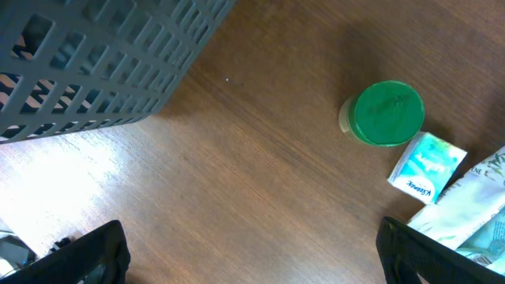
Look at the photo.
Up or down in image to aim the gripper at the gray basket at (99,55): Up.
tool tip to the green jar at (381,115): 8.3 inches.
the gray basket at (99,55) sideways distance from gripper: 4.5 inches left.
